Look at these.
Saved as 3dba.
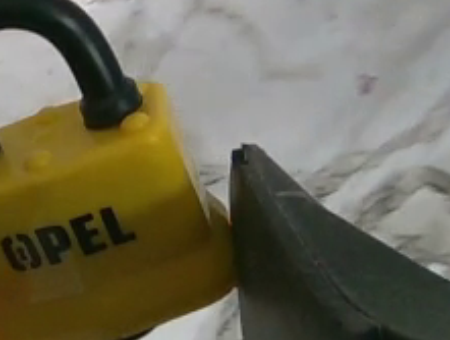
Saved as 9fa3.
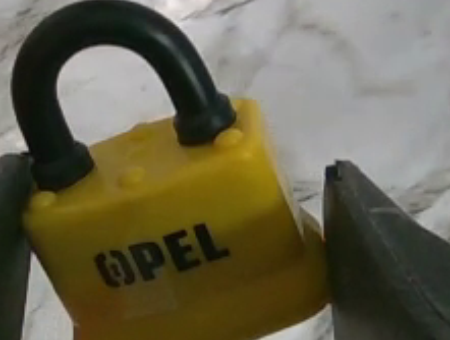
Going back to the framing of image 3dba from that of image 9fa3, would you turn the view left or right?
right
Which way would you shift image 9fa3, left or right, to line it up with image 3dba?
left
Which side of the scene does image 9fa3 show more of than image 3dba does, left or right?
left
